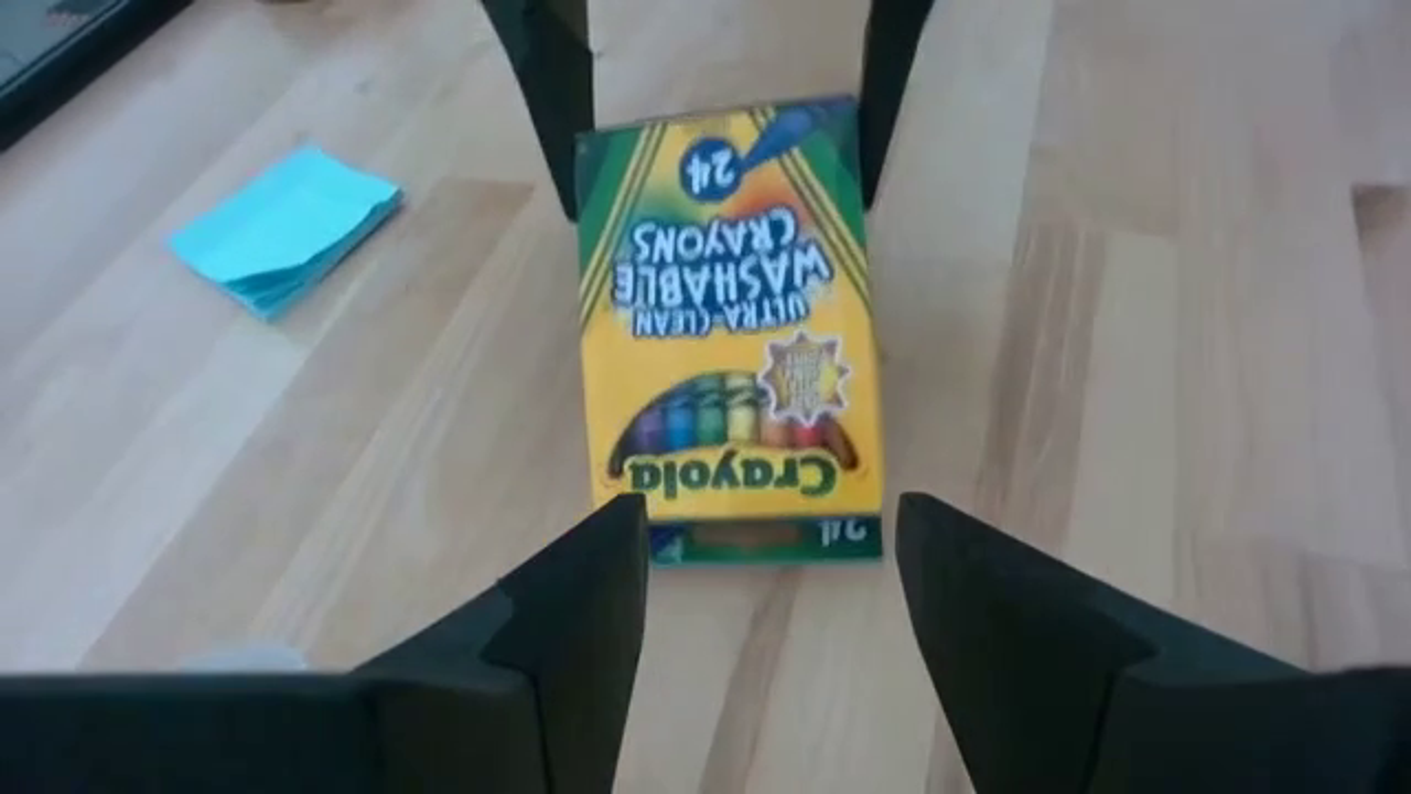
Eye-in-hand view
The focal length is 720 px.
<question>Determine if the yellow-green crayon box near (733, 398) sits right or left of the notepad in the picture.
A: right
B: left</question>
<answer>A</answer>
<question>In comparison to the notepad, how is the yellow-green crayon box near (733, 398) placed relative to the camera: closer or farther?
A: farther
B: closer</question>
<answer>B</answer>
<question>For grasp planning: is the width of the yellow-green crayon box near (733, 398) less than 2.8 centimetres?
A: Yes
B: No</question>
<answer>B</answer>
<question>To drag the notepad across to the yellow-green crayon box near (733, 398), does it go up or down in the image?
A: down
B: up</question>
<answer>A</answer>
